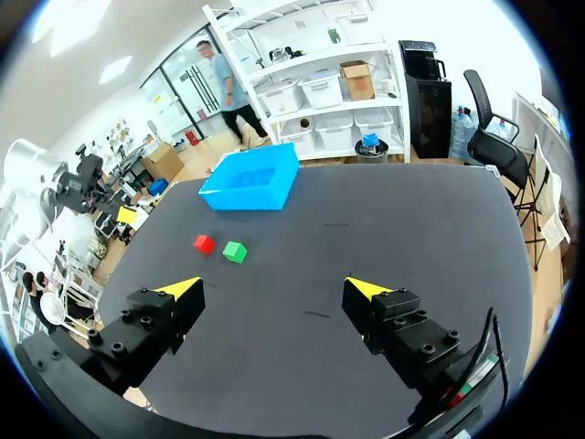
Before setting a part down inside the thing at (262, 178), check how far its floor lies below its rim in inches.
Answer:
2.8
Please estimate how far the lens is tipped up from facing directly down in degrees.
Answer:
45
